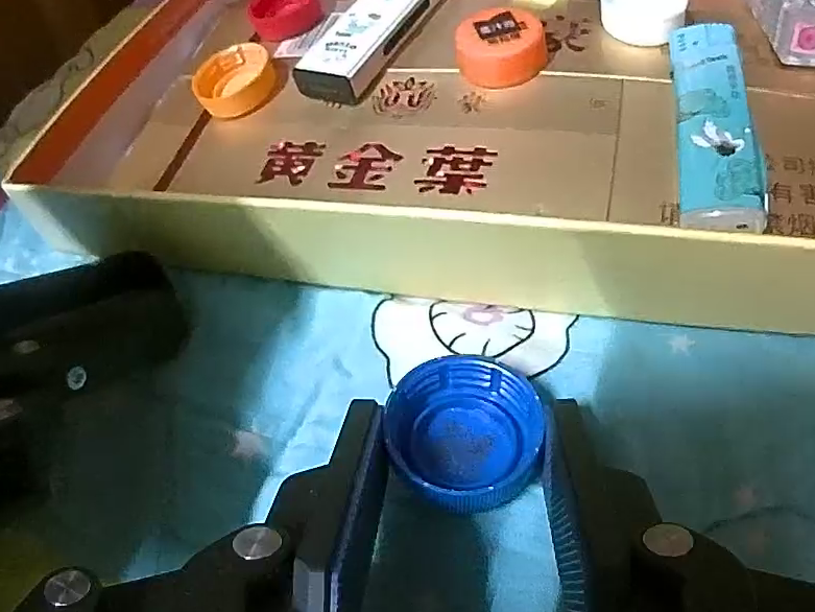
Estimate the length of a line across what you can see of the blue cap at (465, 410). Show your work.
True size ≈ 3.1 cm
Opposite edges: (465, 356), (465, 512)
Size in pixels = 512 − 356 = 156 px
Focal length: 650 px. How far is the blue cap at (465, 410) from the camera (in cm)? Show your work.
Distance = focal length × true size / size in pixels = 650 × 3.1 / 156 = 12.9 cm
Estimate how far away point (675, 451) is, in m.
0.122
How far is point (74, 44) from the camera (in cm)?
30.8
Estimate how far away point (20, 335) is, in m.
0.112
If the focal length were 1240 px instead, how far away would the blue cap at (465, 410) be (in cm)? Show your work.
Distance = focal length × true size / size in pixels = 1240 × 3.1 / 156 = 24.6 cm
